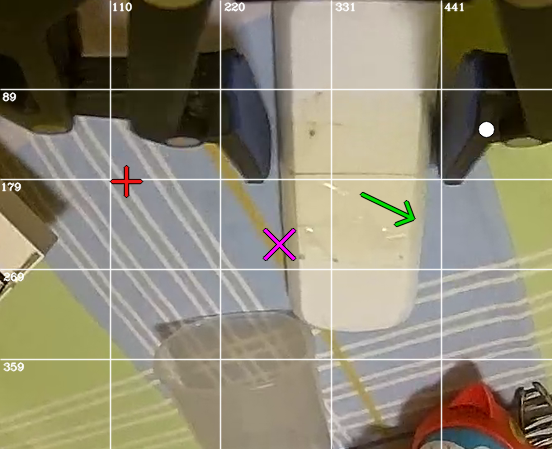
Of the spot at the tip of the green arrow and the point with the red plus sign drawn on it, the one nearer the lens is the spot at the tip of the green arrow.
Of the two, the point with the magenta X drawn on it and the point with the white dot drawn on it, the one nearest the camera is the point with the white dot drawn on it.
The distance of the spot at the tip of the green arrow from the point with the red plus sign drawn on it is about 8.7 centimetres.
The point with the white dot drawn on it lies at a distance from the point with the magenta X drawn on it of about 9.6 centimetres.
